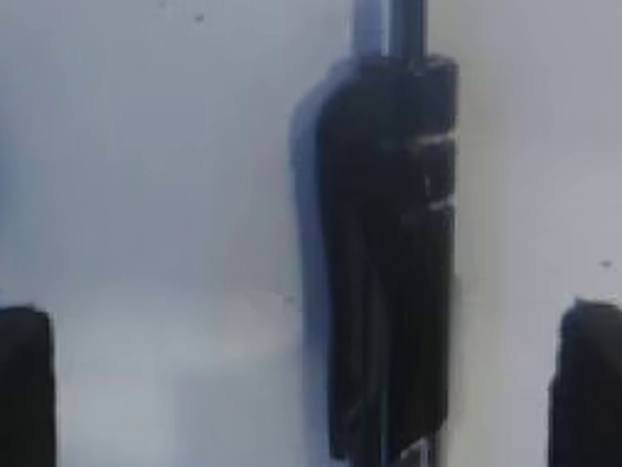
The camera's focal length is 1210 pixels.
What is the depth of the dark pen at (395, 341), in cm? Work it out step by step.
Physical size: about 1.3 cm
Opposite edges: (330, 340), (448, 343)
Apparent size = sqrt((448 - 330)^2 + (343 - 340)^2) = 118 px
Depth = focal length * physical size / apparent size = 1210 * 1.3 / 118 = 13.3 cm
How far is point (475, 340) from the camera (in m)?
0.143
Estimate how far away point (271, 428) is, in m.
0.144
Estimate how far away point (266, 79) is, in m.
0.136
